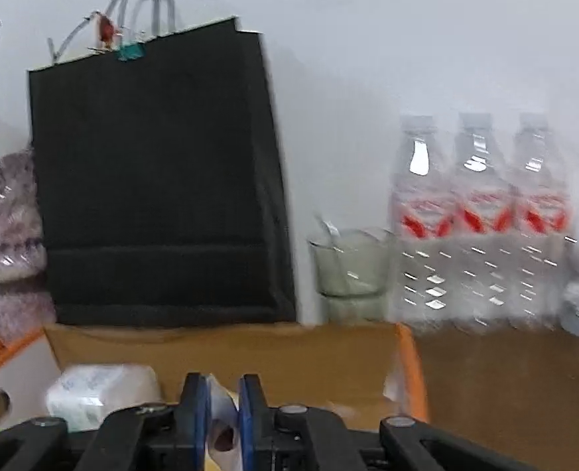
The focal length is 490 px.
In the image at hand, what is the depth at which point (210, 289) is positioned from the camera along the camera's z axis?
1.509ft

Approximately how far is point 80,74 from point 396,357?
399 mm

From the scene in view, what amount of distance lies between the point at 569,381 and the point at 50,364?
18.90 inches

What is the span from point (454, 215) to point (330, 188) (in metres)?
0.141

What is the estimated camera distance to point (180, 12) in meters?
0.514

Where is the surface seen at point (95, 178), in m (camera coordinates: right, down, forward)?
(-0.191, -0.059, 0.463)

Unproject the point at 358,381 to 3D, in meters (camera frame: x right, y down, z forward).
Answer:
(0.058, 0.117, 0.385)

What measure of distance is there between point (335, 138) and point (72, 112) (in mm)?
276

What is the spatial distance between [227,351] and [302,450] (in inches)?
12.35

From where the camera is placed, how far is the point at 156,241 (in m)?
0.463

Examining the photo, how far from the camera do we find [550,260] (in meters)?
0.464

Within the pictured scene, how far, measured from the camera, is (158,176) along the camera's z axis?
449 millimetres

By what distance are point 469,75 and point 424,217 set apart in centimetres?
16.3

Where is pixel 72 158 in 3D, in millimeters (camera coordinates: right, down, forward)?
(-218, -82, 465)

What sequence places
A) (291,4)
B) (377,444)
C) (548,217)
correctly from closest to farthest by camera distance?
1. (377,444)
2. (548,217)
3. (291,4)

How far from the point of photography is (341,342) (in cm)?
37.8

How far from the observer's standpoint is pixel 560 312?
0.487 m

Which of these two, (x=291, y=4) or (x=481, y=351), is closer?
(x=481, y=351)

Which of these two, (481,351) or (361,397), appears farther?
(481,351)

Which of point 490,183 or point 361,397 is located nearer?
point 361,397

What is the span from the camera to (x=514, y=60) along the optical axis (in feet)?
1.527

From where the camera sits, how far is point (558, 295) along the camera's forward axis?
1.581 feet

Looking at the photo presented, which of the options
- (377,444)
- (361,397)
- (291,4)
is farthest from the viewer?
(291,4)
